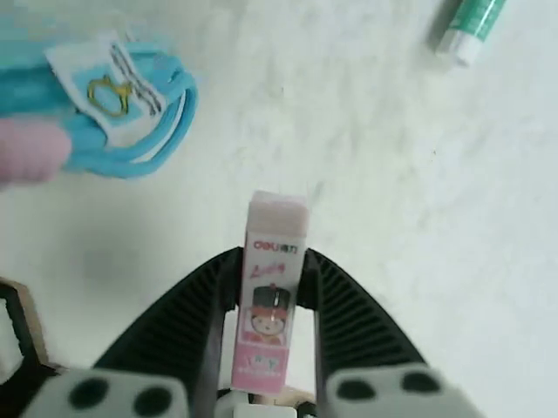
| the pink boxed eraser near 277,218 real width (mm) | 17 |
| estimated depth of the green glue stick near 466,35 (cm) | 20.2 |
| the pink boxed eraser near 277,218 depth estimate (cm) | 11.9 |
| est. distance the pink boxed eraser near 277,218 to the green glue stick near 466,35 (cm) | 15.5 |
